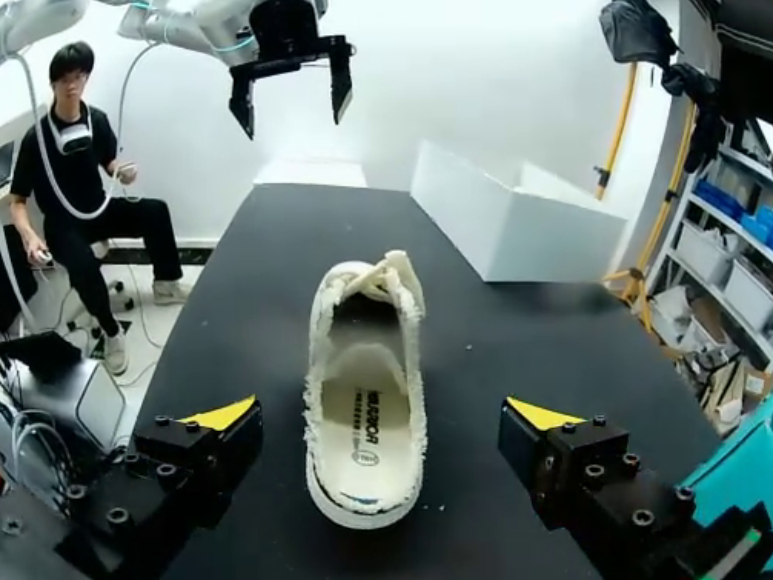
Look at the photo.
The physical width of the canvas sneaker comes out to 3.0 inches.
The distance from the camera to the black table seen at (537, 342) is 14.1 inches.
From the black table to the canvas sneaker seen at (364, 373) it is 9.4 inches.
